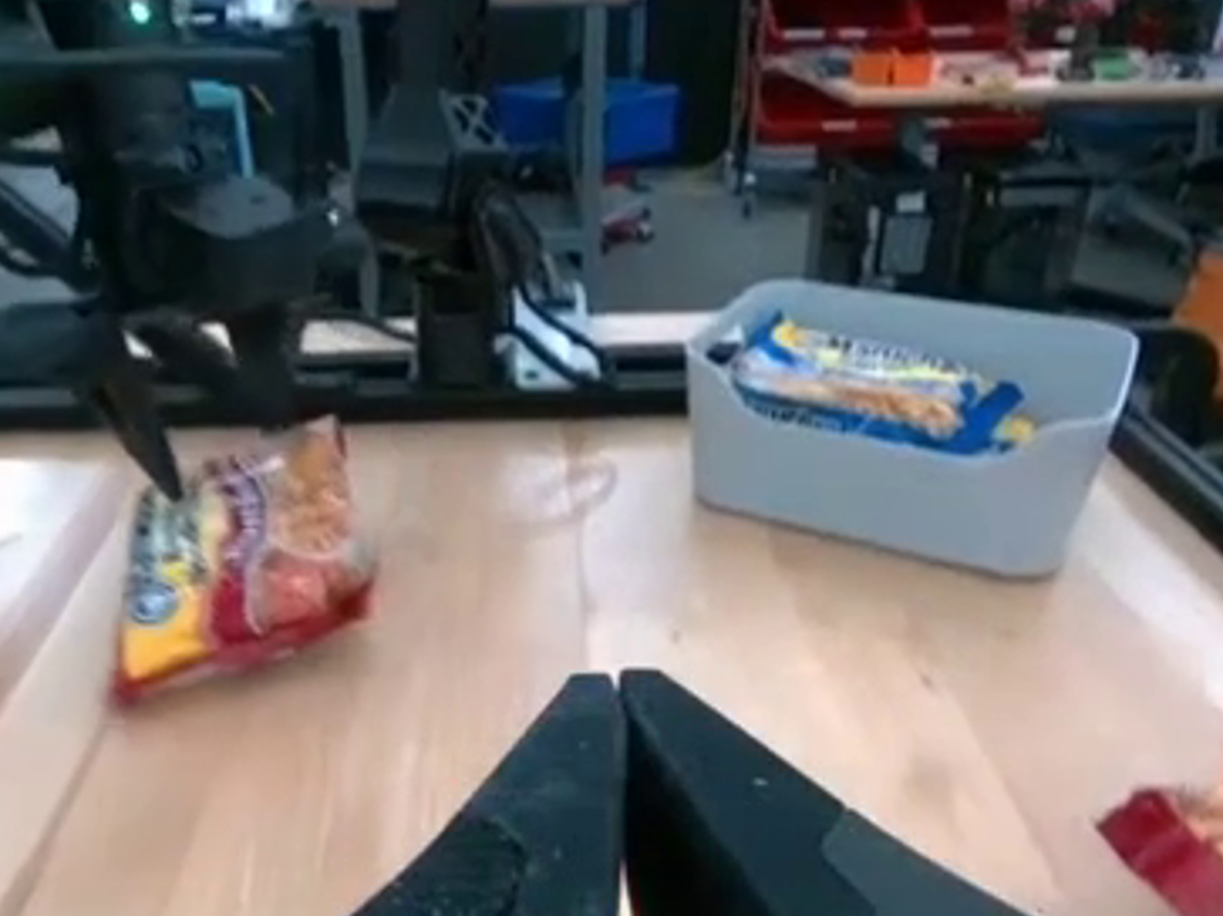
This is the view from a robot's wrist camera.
<question>If you edit the photo so the blue packet at (823, 382) and the orange Maruchan packet at (254, 567) trade places, would the orange Maruchan packet at (254, 567) then be on the left or right of the blue packet at (823, 382)?</question>
<answer>right</answer>
<question>Suppose the blue packet at (823, 382) was accidentally set down in the orange Maruchan packet at (254, 567)'s spot. To return it, should it go right or left in this view?</question>
<answer>right</answer>
